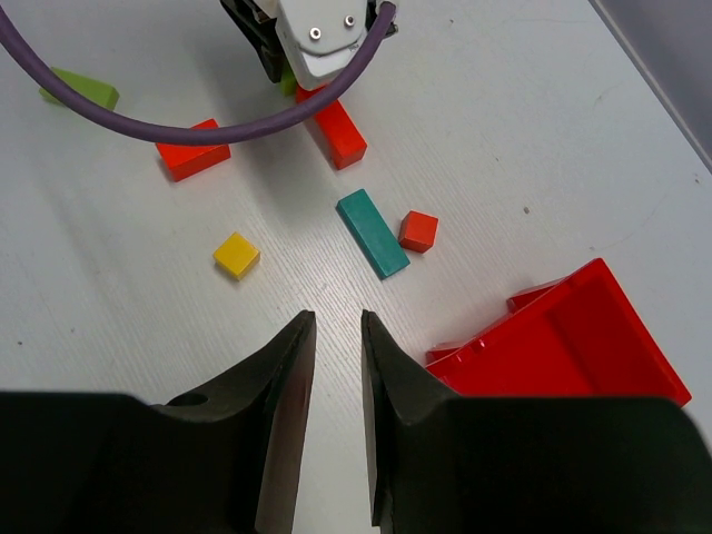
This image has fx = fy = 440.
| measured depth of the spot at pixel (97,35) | 367 mm |
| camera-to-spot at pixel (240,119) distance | 373 mm |
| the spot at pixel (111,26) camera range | 370 mm |
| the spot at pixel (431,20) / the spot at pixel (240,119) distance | 219 mm |
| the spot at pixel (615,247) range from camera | 412 mm |
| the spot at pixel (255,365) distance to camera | 97 mm |
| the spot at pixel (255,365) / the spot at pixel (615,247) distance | 417 mm |
